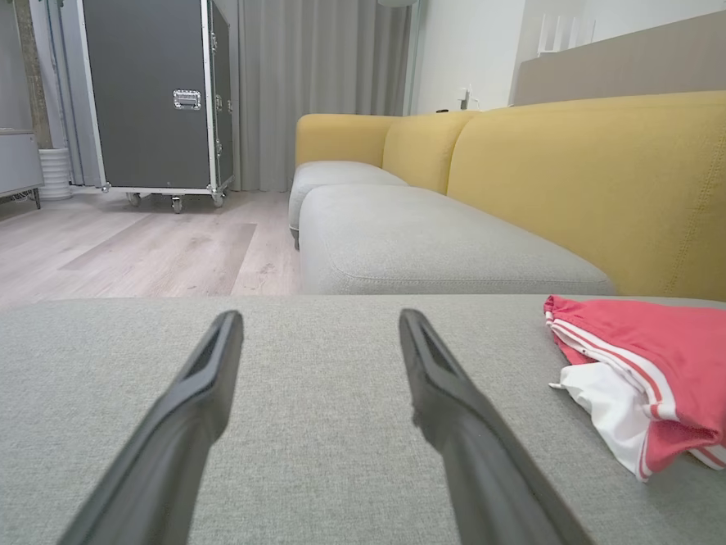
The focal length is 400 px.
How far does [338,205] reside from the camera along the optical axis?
1154mm

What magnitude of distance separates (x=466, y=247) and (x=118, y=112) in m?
2.384

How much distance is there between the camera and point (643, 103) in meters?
0.863

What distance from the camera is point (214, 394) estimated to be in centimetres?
7.7

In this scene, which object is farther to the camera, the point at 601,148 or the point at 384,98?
the point at 384,98

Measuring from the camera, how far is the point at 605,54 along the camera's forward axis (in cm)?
134.1

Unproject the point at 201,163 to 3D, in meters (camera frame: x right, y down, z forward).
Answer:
(-1.009, -0.685, 2.436)

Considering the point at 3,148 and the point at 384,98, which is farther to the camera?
the point at 384,98

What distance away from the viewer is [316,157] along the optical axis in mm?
2793

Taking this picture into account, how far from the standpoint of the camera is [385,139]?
9.089 feet

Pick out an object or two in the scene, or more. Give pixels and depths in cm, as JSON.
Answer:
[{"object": "black wheeled case", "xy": [151, 85], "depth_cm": 223.6}, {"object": "red garment", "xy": [695, 379], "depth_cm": 24.7}]

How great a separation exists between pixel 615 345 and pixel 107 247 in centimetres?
200.9

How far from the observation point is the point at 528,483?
6.1 cm

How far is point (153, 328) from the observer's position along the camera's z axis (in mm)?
367

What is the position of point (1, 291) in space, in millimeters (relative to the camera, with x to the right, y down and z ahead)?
(-1253, 62, 1229)

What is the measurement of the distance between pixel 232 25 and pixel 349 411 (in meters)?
3.734

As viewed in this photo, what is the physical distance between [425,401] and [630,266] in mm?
876

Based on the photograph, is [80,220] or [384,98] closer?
[80,220]
